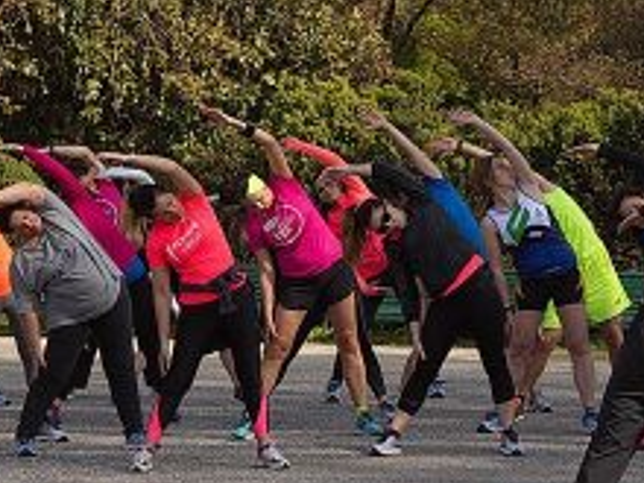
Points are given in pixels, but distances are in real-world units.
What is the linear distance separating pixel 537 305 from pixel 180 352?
2868 millimetres

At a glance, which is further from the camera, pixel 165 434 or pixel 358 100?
pixel 358 100

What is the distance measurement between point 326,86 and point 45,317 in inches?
756

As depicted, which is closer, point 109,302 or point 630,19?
point 109,302

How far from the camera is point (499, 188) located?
57.3 feet

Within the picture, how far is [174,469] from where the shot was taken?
15236 mm

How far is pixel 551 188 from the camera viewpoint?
57.1 ft

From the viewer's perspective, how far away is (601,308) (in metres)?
17.3

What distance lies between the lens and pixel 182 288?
15296 millimetres

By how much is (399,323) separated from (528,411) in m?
11.1

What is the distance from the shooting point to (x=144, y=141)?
3443 cm

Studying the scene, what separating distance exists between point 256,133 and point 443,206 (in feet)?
3.84

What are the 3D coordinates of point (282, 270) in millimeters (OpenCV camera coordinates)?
(-233, 173, 16696)

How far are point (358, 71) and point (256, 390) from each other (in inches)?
866

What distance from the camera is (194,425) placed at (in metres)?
18.2

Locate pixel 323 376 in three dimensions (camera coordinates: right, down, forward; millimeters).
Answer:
(12, 1125, 23698)

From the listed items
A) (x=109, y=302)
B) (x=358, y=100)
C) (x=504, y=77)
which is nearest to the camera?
(x=109, y=302)

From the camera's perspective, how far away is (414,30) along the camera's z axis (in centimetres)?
4446

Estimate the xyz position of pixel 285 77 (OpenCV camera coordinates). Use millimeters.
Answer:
(-443, -1987, 34284)

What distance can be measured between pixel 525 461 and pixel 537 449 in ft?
2.35

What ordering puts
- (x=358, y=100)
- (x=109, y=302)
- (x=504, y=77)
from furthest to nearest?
(x=504, y=77), (x=358, y=100), (x=109, y=302)

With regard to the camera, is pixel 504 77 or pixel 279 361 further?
pixel 504 77

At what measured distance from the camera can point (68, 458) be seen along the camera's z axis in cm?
1587
